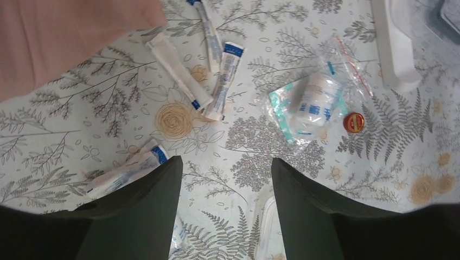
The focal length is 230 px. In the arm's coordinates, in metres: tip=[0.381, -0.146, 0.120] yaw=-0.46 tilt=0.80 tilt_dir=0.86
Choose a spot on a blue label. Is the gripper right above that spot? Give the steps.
Blue label: pixel (230, 49)
Where the gripper would land: (204, 138)
Offset right in the image ≈ 0.026 m
Offset up in the image ≈ 0.096 m
Image right, in the arm's axes = (cos(yaw), sin(yaw)) = (cos(-0.46), sin(-0.46)) = (0.896, -0.444)
Image up, in the arm's axes = (-sin(yaw), cos(yaw)) = (0.444, 0.896)
Move = offset right * image right + offset up * image up = 0.026 * (0.896, -0.444) + 0.096 * (0.444, 0.896) = (0.066, 0.074) m
Target = tip + move = (0.381, -0.146) + (0.066, 0.074) = (0.447, -0.072) m
Length of the move = sqrt(0.066^2 + 0.074^2) = 0.099 m
Lined up (within 0.02 m)? 0.099 >= 0.02, so no
